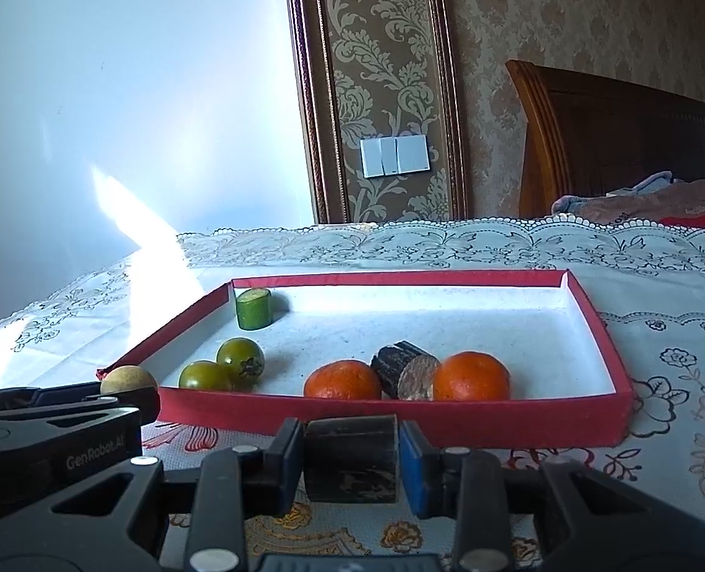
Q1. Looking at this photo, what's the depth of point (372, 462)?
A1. Roughly 12.9 centimetres

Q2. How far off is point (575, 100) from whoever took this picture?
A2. Roughly 120.0 centimetres

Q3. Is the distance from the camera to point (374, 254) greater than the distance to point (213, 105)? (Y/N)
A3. N

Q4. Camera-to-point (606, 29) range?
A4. Roughly 132.1 centimetres

